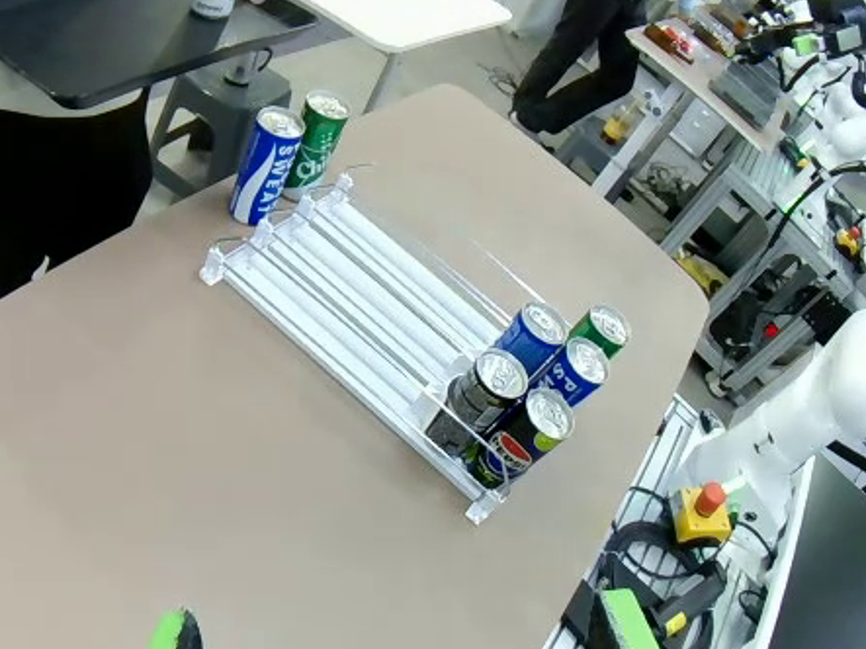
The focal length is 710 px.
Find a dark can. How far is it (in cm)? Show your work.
Location: (491, 386)
Edge pixels: (454, 380), (495, 421)
Span in the image = sqrt((495 - 454)^2 + (421 - 380)^2) = 58 px
Actual span: about 5.3 cm
Depth = focal length * actual span / span in the image = 710 * 5.3 / 58 = 64.9 cm
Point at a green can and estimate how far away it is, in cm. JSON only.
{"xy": [327, 112], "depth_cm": 73.0}
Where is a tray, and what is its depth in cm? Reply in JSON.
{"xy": [96, 30], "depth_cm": 66.0}
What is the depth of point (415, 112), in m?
1.03
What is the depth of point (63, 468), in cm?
55.8
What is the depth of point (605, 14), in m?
2.23
